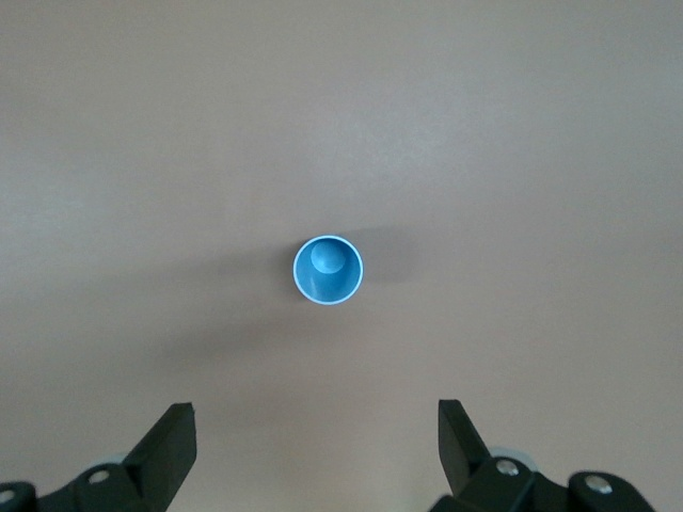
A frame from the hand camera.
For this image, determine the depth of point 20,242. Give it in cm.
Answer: 54.4 cm
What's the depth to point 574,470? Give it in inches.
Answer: 24.0 in
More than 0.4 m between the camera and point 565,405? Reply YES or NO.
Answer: YES
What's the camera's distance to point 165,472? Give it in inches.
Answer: 4.9 in
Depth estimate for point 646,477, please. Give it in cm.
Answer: 61.3 cm
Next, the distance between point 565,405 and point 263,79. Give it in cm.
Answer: 61.3 cm
